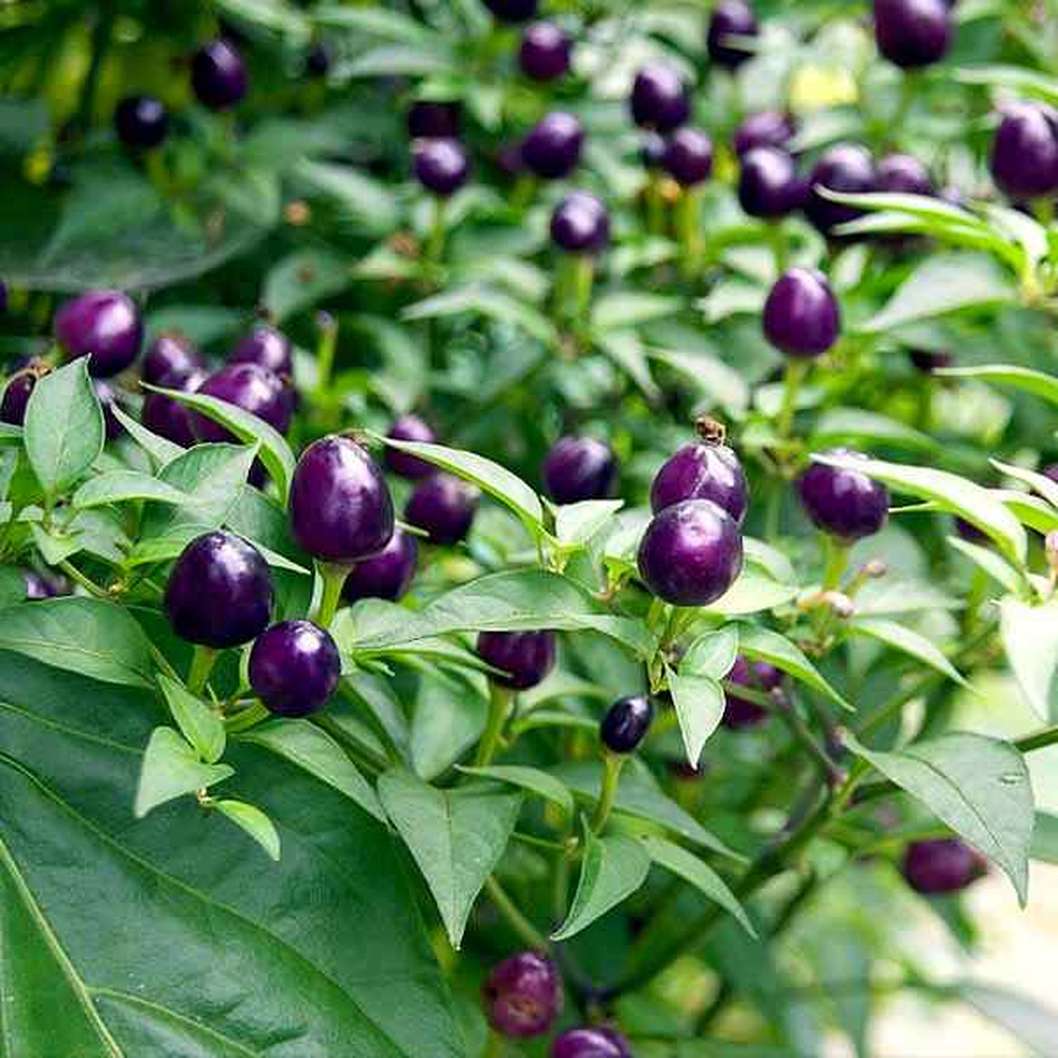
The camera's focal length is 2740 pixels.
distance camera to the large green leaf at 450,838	41.4 centimetres.
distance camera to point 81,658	40.0 centimetres.
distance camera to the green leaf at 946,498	40.9 centimetres.
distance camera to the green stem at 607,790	44.5 centimetres.
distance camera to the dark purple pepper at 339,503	40.9 centimetres.
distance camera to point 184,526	41.2 centimetres.
